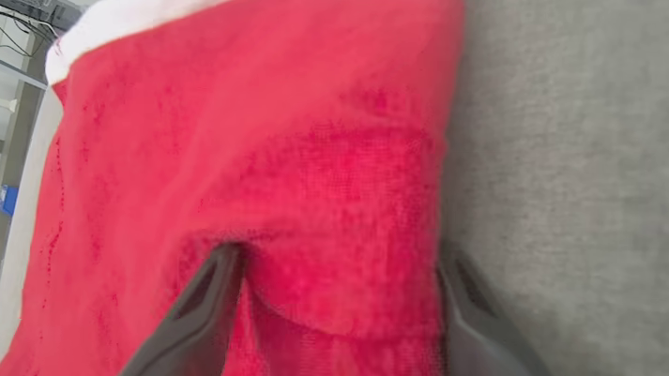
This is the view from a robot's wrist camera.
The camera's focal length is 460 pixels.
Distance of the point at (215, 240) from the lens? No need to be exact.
About 0.10 m.
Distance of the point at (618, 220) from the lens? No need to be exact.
About 0.08 m.
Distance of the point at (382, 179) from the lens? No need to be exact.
About 0.09 m.
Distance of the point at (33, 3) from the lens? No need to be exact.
About 1.13 m.
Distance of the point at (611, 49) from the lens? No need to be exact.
About 0.08 m.
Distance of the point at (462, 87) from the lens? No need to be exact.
About 0.10 m.
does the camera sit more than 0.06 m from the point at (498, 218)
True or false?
true
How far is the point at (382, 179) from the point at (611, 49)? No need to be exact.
Roughly 0.05 m in a straight line.
